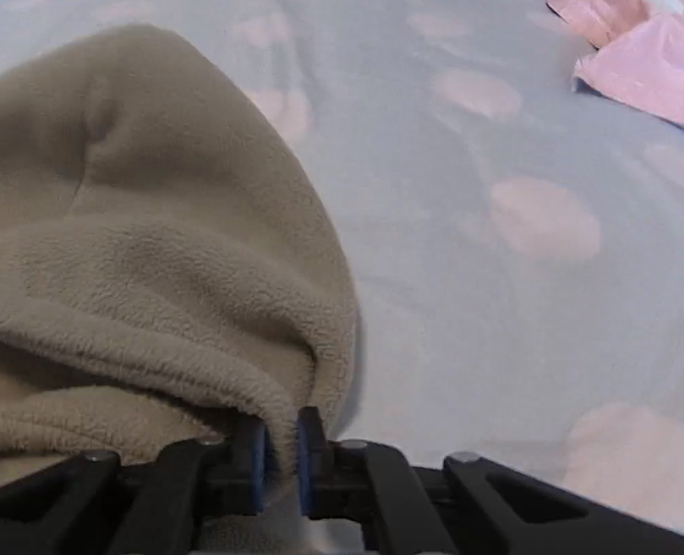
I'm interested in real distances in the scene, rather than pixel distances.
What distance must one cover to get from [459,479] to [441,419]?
0.332 feet

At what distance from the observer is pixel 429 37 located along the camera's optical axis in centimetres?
43.2

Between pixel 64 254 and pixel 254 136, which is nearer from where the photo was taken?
pixel 64 254

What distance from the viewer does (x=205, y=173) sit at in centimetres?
16.3

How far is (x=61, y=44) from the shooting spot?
386 mm

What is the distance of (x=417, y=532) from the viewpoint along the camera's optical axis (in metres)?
0.064

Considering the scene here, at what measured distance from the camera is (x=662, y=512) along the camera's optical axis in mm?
158

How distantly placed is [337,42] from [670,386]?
1.147 ft

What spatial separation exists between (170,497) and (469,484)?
0.160 ft

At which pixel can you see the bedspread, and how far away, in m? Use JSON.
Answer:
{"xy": [464, 111], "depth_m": 0.339}

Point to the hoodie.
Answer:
(101,221)

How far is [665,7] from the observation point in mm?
477

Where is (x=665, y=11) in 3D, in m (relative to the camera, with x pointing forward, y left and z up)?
(0.451, -0.380, 0.307)

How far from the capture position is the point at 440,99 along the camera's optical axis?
0.347 metres

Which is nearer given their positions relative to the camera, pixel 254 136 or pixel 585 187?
pixel 254 136

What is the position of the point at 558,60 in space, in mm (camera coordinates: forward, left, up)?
(443, -215, 212)

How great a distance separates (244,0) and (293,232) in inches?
16.18

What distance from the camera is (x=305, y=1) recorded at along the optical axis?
473mm

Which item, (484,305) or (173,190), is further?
(484,305)
